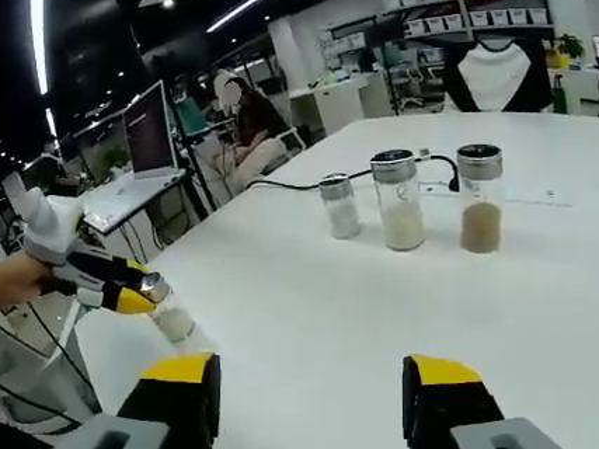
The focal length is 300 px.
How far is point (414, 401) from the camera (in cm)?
8.1
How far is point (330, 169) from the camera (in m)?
0.727
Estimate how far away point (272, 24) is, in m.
4.938
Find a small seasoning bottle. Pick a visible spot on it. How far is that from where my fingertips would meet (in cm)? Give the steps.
Where the fingertips would meet: at (335, 345), depth ~ 12.8 cm
Small seasoning bottle: at (337, 194), depth ~ 40.4 cm
Ahead = object depth - fingertip depth = 40.4 - 12.8 = 27.6 cm
Right of the fingertips ~ 2.6 cm
Down from the fingertips ~ -9.8 cm
Total distance = sqrt(ahead**2 + right**2 + down**2) = sqrt(27.6**2 + 2.6**2 + (-9.8)**2) = 29.4 cm
